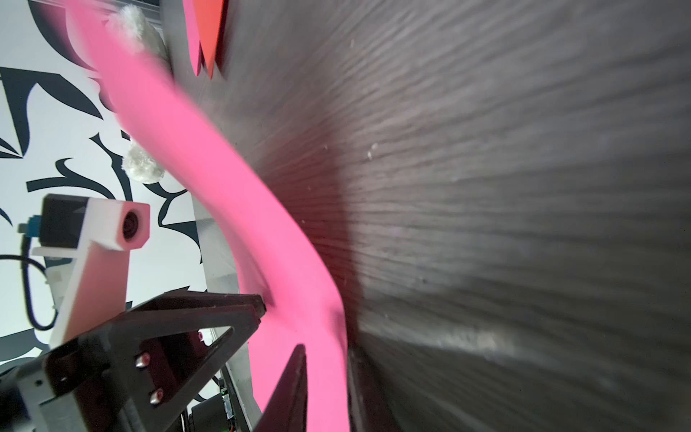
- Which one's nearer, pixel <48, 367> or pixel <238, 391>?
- Pixel <48, 367> is the nearer one.
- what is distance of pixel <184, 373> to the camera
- Estimated at 14.8 cm.
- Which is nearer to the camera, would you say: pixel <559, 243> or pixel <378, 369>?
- Going with pixel <559, 243>.
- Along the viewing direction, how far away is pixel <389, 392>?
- The camera is 8.5 cm from pixel <389, 392>.
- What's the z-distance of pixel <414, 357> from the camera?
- Roughly 7.3 cm.
